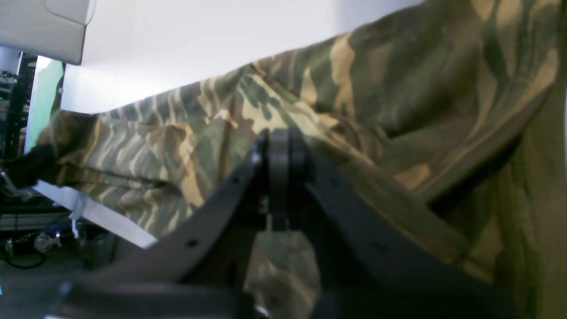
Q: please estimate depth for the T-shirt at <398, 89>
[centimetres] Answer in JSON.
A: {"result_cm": 13.4}
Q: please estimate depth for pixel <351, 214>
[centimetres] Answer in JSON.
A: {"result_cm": 7.0}
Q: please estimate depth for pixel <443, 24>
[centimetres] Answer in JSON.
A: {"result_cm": 12.3}
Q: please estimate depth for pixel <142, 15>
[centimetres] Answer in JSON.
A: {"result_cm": 37.5}
